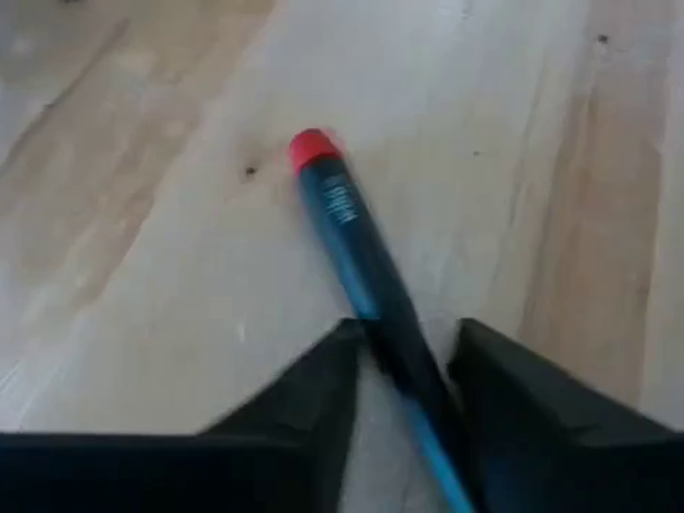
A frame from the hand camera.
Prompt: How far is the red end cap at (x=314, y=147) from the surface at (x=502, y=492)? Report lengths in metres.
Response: 0.075 m

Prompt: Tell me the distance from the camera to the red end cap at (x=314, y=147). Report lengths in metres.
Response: 0.099 m

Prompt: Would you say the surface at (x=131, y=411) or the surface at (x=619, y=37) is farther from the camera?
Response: the surface at (x=619, y=37)

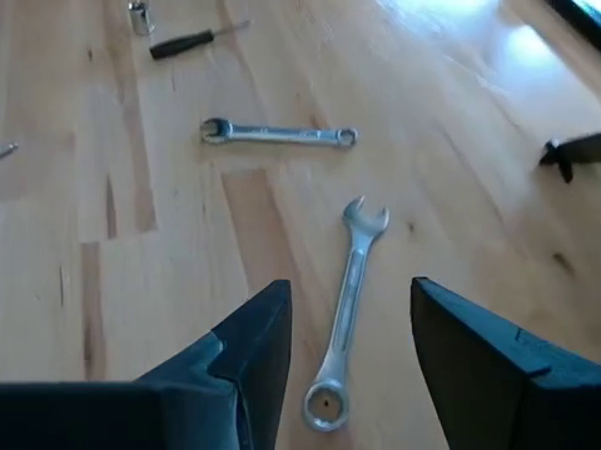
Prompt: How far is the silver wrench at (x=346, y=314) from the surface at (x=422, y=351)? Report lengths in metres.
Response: 0.131 m

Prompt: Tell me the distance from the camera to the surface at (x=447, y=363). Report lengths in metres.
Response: 0.081 m

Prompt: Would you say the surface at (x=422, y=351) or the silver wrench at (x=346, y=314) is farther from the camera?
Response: the silver wrench at (x=346, y=314)

